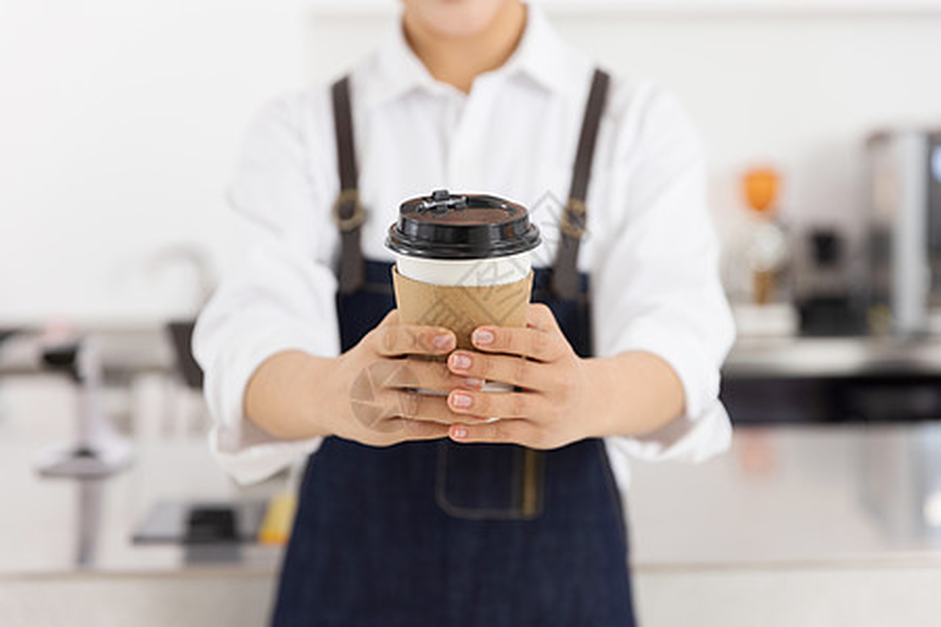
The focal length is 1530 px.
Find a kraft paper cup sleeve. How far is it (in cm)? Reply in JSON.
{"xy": [463, 306], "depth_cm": 93.7}
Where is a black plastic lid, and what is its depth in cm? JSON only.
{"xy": [461, 228], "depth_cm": 92.0}
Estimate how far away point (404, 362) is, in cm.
98.8
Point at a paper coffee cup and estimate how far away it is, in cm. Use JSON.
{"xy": [463, 262], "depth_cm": 92.0}
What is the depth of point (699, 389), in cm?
131.2
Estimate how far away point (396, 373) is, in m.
0.995
